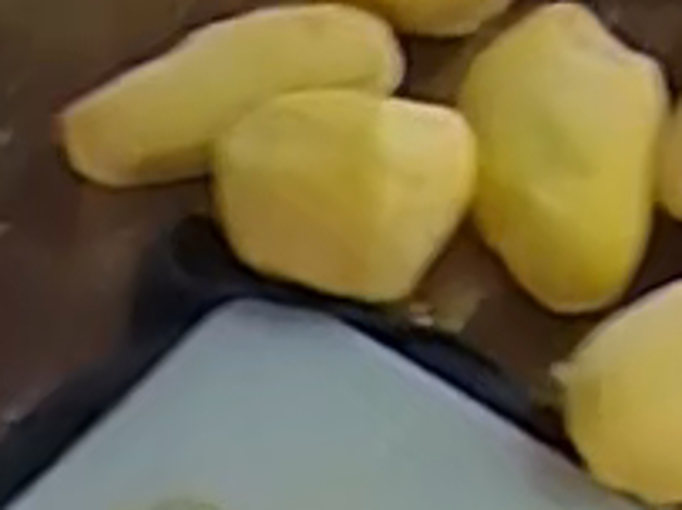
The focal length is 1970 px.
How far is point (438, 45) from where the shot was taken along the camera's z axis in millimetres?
552

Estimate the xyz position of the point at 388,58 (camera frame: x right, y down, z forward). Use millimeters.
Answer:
(12, -52, 526)

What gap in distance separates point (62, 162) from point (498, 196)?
0.389 ft

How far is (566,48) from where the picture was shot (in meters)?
0.499

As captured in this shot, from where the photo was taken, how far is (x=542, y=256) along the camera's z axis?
0.490m

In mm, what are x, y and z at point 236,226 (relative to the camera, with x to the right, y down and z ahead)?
(-26, -7, 482)

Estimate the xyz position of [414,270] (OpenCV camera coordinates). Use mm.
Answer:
(18, 4, 477)

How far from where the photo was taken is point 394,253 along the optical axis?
47.3 cm

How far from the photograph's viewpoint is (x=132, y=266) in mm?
495

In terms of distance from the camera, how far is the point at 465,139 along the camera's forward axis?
48.0 centimetres

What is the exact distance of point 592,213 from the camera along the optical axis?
1.589 ft

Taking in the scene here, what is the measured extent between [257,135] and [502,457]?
0.106 metres

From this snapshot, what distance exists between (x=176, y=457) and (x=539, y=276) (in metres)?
0.106

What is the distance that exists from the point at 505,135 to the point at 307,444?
0.095 meters

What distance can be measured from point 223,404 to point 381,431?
3.8 cm

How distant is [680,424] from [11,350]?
0.163 metres

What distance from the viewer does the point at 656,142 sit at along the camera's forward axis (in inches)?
18.97

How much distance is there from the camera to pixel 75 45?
0.573 m
